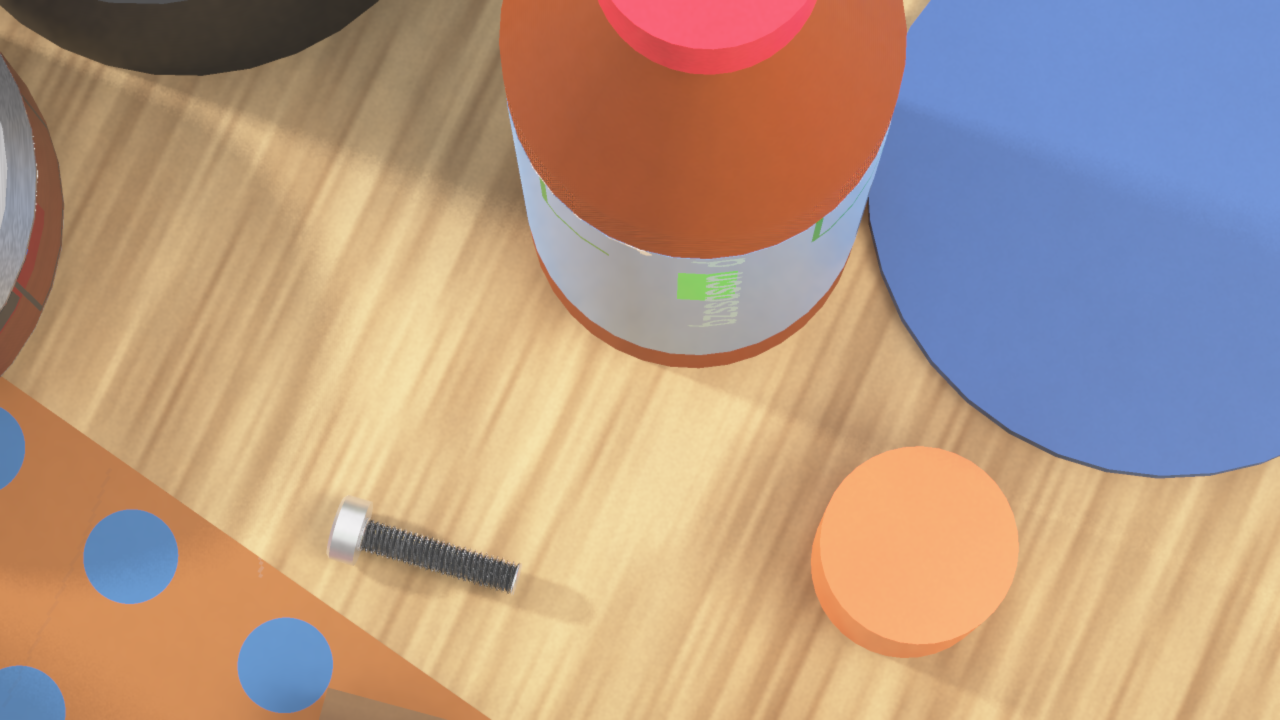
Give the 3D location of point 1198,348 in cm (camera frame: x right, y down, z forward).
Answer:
(9.6, -0.2, 57.8)

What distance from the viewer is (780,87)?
444mm

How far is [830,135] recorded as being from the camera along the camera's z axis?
1.503 ft

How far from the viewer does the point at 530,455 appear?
1.901ft

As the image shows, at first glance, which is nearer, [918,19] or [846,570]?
[846,570]

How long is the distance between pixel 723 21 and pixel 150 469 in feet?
0.644

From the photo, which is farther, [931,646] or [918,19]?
[918,19]

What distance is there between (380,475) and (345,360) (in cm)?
2.1

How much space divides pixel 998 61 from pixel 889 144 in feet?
0.079

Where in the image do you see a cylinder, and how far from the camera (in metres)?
[914,552], 0.545 metres

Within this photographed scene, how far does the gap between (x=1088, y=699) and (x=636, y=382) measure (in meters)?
0.094

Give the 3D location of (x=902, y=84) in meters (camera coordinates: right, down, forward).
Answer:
(0.046, -0.048, 0.585)

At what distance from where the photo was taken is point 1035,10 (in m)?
0.587

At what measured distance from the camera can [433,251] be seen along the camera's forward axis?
585 millimetres

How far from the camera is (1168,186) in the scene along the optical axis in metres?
0.582

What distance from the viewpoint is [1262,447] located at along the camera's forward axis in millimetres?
575

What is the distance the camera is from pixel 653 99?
44.3 cm
